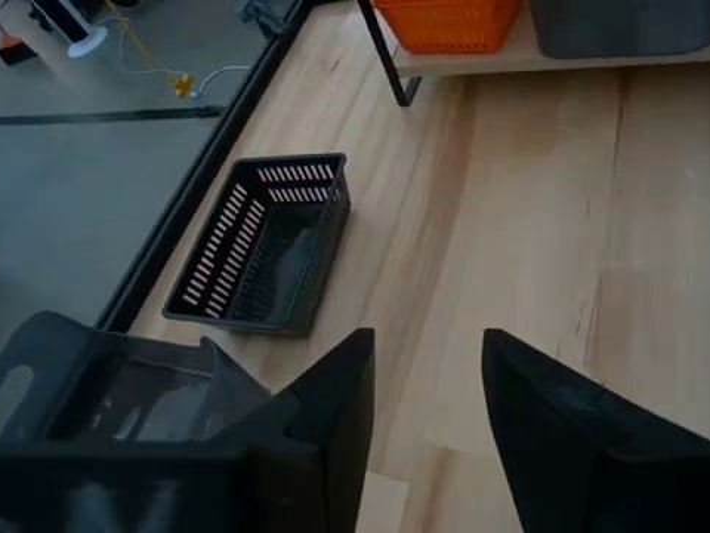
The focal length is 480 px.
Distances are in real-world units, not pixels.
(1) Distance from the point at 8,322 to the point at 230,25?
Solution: about 195.7 centimetres
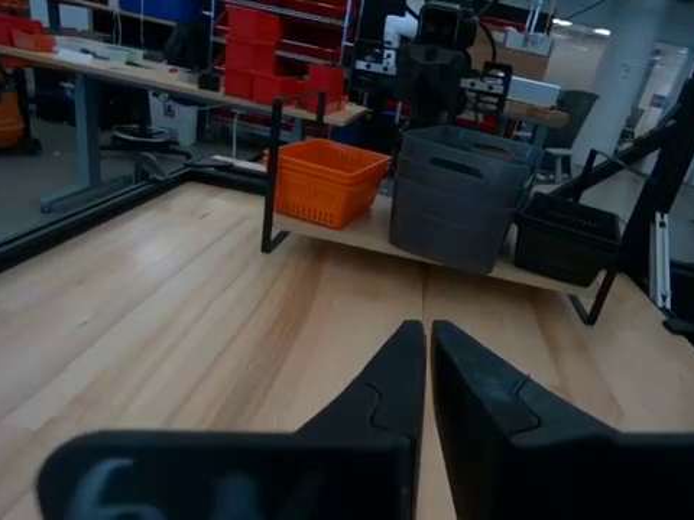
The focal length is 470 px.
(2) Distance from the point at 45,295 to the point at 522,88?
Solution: about 222.5 centimetres
